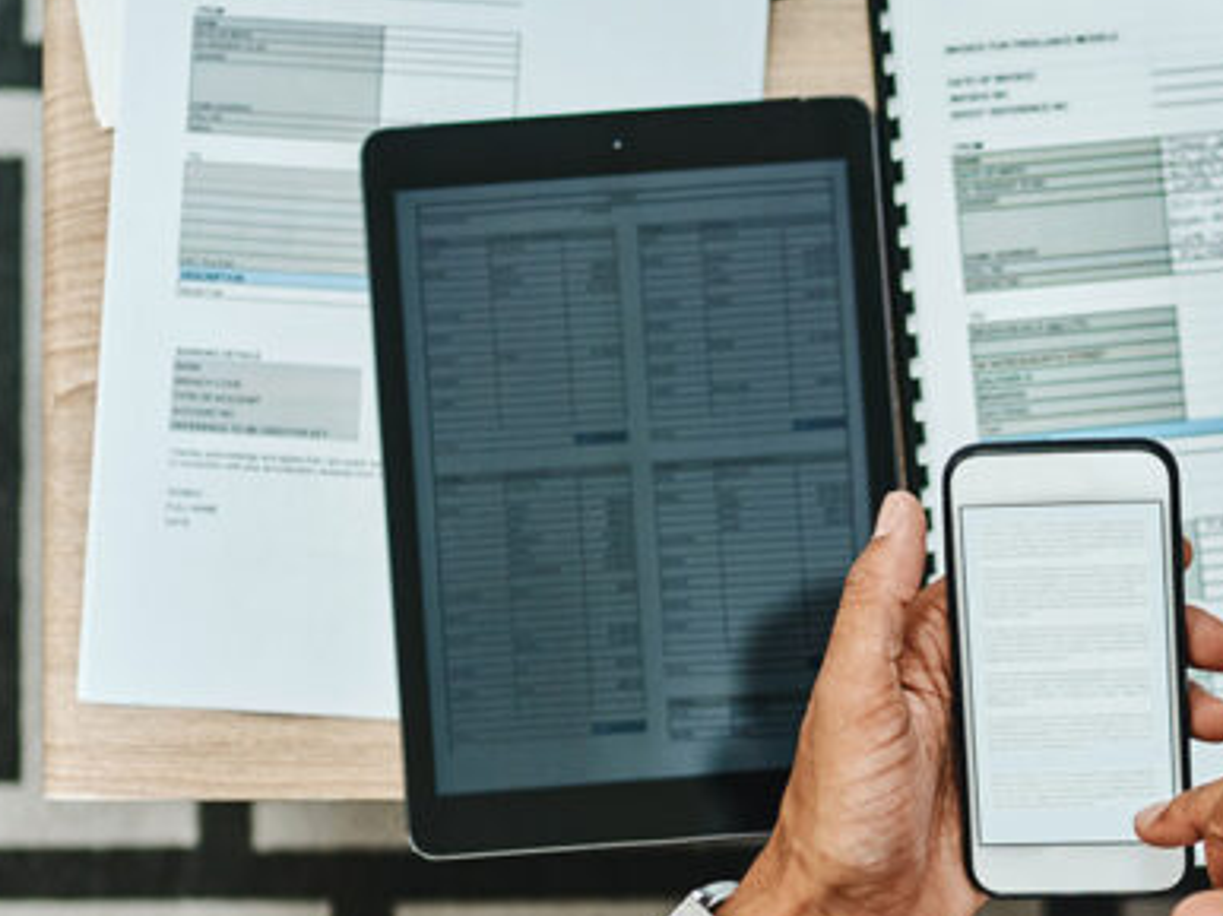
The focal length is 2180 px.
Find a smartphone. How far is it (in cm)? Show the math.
Position in the image: (1066, 660)
Endpoints: (1062, 442), (1072, 892)
Apparent size = √((1072 − 1062)² + (892 − 442)²) = 450 px
Real size ≈ 14.2 cm
Depth = focal length × real size ÷ apparent size = 2180 × 14.2 ÷ 450 = 68.8 cm
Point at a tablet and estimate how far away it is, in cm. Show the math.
Position in the image: (622, 458)
Endpoints: (571, 844), (666, 115)
Apparent size = √((666 − 571)² + (844 − 115)²) = 735 px
Real size ≈ 23.4 cm
Depth = focal length × real size ÷ apparent size = 2180 × 23.4 ÷ 735 = 69.4 cm
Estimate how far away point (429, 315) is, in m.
0.694
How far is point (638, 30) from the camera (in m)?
0.721
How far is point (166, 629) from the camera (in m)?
0.718
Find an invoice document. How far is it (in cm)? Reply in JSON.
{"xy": [277, 185], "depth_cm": 71.9}
